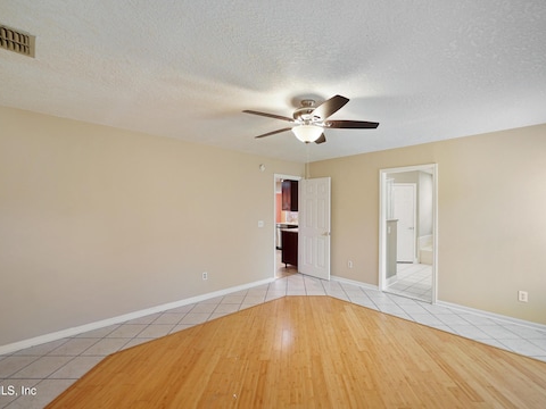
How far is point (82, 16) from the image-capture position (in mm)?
1386

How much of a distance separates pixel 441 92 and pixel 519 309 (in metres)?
2.87

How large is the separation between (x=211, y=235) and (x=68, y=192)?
183 cm

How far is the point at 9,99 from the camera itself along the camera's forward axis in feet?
8.35

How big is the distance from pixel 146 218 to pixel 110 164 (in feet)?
2.63

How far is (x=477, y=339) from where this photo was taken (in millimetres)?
2488

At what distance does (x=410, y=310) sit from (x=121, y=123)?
4.55 metres

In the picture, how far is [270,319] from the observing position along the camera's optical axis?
10.6 ft

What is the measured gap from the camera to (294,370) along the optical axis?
2193mm

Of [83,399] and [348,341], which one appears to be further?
[348,341]

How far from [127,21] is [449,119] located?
3.07m

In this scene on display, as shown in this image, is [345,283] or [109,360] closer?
[109,360]

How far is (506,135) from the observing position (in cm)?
280

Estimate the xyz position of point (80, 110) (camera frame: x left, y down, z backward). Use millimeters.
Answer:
(1996, -989, -2759)

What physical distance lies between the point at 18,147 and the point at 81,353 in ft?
7.24

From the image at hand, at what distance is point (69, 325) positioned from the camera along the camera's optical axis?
2.97 m

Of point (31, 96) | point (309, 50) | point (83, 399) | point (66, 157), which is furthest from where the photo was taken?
point (66, 157)

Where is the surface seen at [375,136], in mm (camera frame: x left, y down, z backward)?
(-1498, -965, -3315)

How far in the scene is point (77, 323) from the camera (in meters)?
3.02

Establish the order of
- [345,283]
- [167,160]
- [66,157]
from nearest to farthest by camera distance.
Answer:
[66,157]
[167,160]
[345,283]

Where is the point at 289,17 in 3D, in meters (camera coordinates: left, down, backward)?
(-0.10, -1.00, -1.28)

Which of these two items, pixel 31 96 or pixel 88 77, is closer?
pixel 88 77

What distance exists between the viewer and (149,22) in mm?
1391
